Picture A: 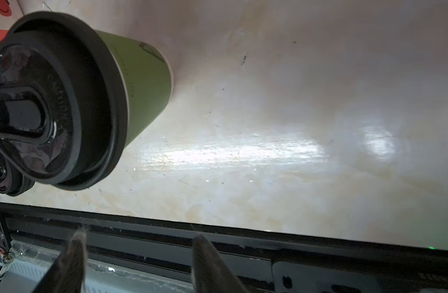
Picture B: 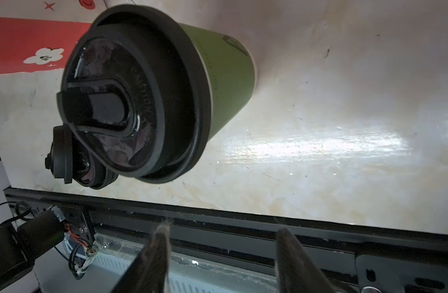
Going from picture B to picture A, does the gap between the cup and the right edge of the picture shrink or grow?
grow
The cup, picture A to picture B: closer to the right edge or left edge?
right edge
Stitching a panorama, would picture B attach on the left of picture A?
yes
